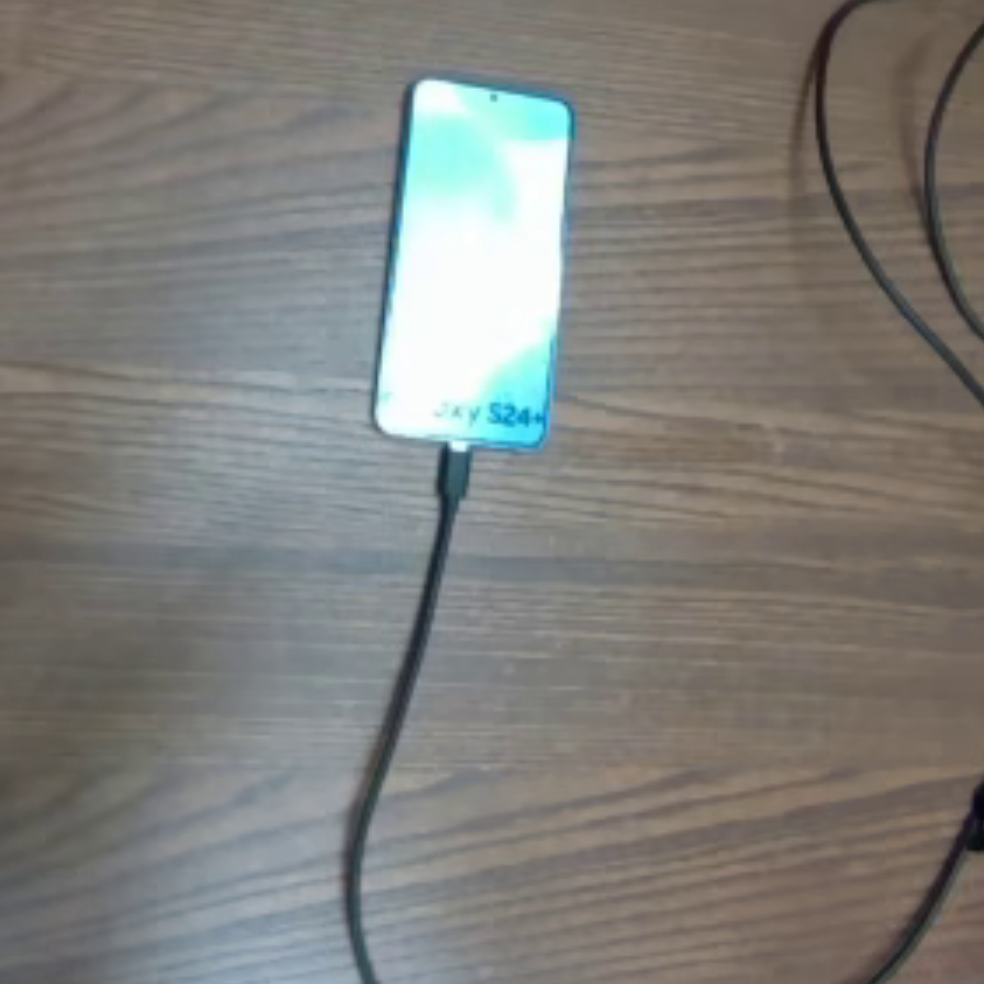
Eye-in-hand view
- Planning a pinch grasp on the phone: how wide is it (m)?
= 0.074
